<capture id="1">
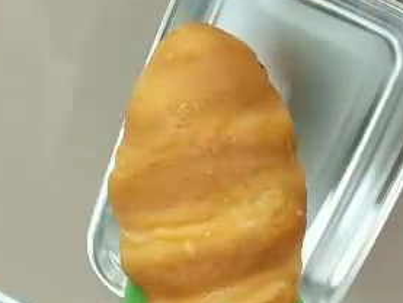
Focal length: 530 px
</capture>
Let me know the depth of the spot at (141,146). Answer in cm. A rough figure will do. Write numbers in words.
eleven centimetres
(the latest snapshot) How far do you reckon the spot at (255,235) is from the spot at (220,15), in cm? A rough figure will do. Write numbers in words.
eighteen centimetres
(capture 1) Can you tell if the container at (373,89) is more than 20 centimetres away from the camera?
yes
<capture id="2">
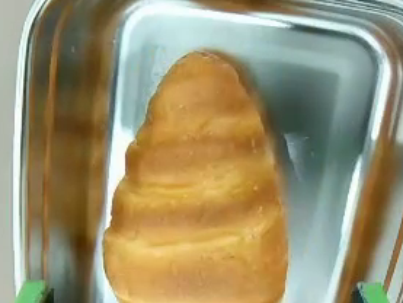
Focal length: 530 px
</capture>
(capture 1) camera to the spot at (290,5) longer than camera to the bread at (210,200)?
yes
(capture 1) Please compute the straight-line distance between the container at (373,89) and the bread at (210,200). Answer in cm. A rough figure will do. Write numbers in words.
nineteen centimetres
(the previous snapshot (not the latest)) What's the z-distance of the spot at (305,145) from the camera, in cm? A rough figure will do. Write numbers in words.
twenty-eight centimetres
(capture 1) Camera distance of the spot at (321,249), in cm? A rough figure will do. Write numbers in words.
twenty-nine centimetres
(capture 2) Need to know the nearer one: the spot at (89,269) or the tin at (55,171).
the tin at (55,171)
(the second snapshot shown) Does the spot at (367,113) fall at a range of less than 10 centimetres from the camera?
no
